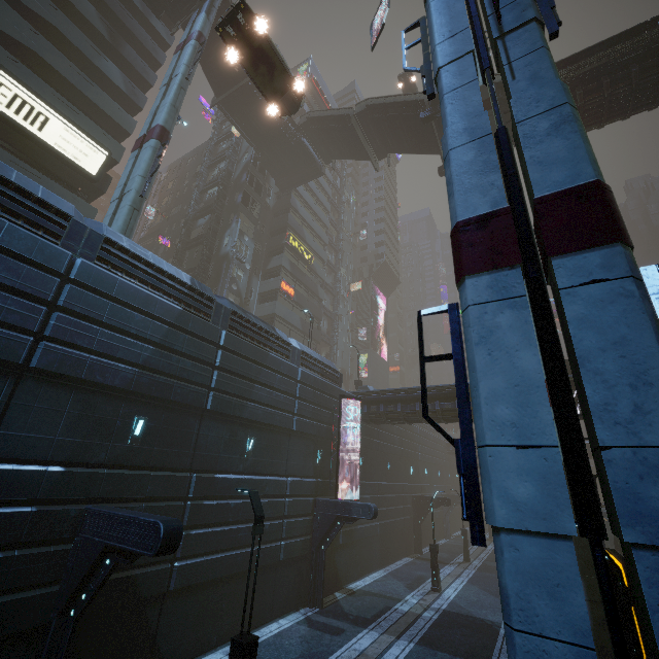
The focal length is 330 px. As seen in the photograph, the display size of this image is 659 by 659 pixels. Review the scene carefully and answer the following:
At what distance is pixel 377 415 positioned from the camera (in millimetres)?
24422

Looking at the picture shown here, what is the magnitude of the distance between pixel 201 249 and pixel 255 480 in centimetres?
2665

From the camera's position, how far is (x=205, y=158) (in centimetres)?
3934

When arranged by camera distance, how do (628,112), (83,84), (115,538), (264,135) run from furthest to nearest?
(264,135)
(83,84)
(628,112)
(115,538)

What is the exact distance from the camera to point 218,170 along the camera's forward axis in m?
40.0

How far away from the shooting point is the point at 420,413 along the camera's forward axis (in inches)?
897

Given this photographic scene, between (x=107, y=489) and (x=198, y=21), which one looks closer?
(x=107, y=489)

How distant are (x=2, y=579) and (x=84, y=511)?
73.9 inches

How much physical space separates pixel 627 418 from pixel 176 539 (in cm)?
895

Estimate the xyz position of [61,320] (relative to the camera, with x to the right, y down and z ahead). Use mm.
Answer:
(-7784, -254, 9562)

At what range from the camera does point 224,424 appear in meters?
14.4

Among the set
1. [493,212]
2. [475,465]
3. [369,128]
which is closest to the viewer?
[475,465]

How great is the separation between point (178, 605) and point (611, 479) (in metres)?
13.9

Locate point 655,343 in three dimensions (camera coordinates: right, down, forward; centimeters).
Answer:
(369, 16, 373)

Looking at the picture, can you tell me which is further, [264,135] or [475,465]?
[264,135]

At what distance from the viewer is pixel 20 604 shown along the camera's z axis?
26.0ft

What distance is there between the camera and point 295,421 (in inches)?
723

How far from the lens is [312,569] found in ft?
56.6

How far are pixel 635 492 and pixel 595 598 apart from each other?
11.2 meters

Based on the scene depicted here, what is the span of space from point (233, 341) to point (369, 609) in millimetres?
15437

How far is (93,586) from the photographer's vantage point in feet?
27.2

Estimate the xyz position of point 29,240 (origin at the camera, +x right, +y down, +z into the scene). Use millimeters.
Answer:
(-8391, -2490, 9211)
